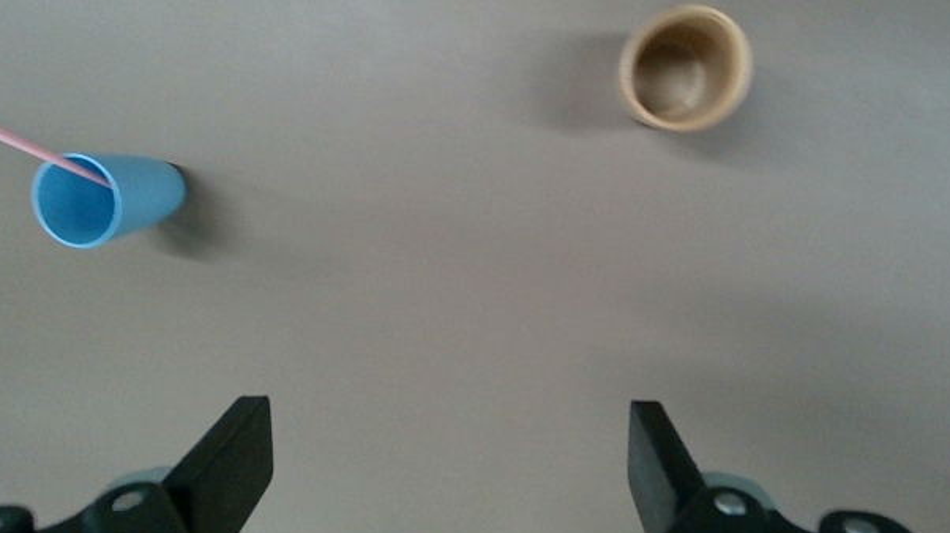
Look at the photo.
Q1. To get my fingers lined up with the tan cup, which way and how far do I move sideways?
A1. 17.2 centimetres right

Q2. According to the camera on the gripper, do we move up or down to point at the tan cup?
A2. up

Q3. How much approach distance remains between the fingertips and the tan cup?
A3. 35.7 centimetres

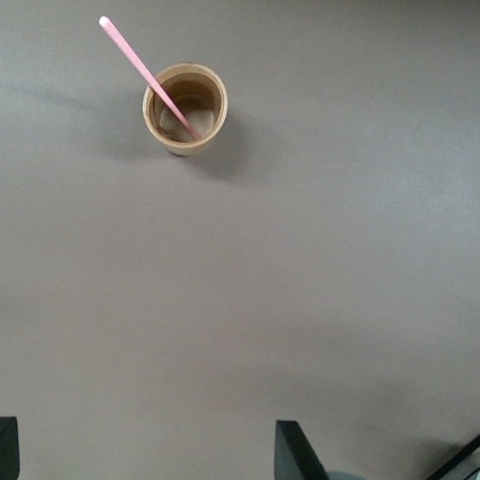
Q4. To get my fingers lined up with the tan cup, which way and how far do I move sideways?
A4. 3.4 centimetres right

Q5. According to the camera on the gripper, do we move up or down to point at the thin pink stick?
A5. up

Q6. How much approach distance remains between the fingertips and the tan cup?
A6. 35.3 centimetres

